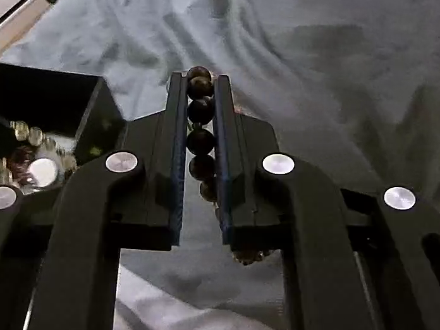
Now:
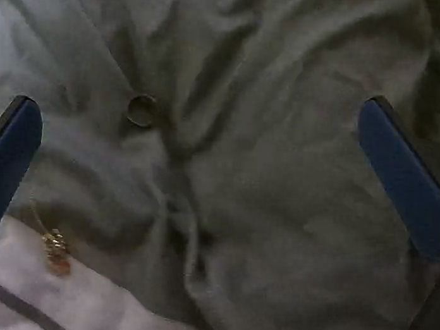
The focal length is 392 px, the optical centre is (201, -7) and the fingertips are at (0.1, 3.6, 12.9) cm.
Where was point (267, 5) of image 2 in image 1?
out of view
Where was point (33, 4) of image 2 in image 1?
[269, 104]
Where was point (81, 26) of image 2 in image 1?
[320, 121]
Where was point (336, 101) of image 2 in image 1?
out of view
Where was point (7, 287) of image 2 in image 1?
out of view
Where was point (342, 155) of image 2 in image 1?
out of view
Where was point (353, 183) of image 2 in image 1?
out of view
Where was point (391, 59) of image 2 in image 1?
out of view
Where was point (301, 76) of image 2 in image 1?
out of view
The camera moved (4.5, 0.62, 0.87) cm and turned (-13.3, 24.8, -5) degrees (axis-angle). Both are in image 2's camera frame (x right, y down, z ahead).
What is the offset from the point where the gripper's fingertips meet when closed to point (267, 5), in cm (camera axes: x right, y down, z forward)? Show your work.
In image 1: out of view, so can't triangulate
Depth ≈ 24.1 cm
Right of the camera = (x - centre x) × depth / focal length = (267 - 201) × 24.1 / 392 = 4.1 cm
Down from the camera = (y - centre y) × depth / focal length = (5 - (-7)) × 24.1 / 392 = 0.7 cm
From the fingertips = (right, down, depth) - fingertips = (4.1, 0.7, 24.1) - (0.1, 3.6, 12.9) = (4.0, -2.9, 11.2) cm
Is that point where the fingertips would close? no
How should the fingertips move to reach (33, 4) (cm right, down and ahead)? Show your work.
In image 1: (269, 104)
Lens distortion: too large to triangulate
Depth ≈ 25.9 cm
Right of the camera ≈ -11.9 cm
Down from the camera ≈ 0.8 cm
From the fingertips = (right, down, depth) - fingertips = (-11.9, 0.8, 25.9) - (0.1, 3.6, 12.9) = (-12.0, -2.8, 13.0) cm
Is that point where the fingertips would close? no
